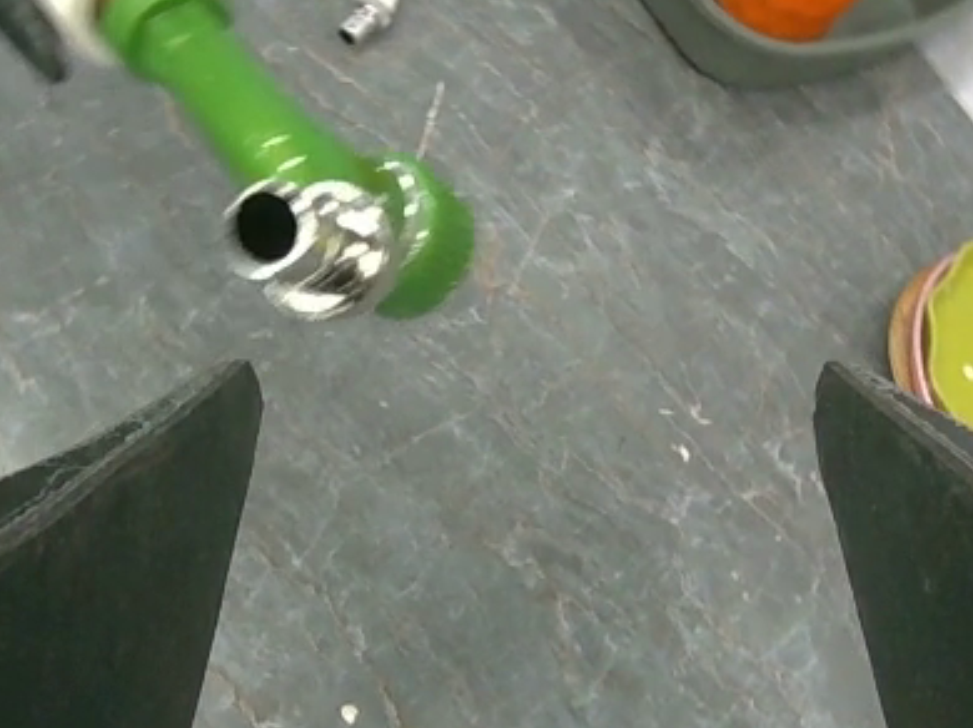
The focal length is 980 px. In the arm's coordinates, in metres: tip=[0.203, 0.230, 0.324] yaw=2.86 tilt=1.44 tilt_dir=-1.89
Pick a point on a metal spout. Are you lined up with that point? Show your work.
Metal spout: at (310, 240)
Going straight down, the gripper lands at: (322, 695)
Offset right in the image ~ -0.037 m
Offset up in the image ~ 0.024 m
Image right, in the arm's axes = (cos(yaw), sin(yaw)) = (cos(2.86), sin(2.86)) = (-0.961, 0.278)
Image up, in the arm's axes = (-sin(yaw), cos(yaw)) = (-0.278, -0.961)
Move = offset right * image right + offset up * image up = -0.037 * (-0.961, 0.278) + 0.024 * (-0.278, -0.961) = (0.029, -0.033) m
Target = tip + move = (0.203, 0.230) + (0.029, -0.033) = (0.232, 0.197) m
Length of the move = sqrt(0.029**2 + (-0.033)**2) = 0.044 m
Lined up (within 0.02 m)? 0.044 >= 0.02, so no
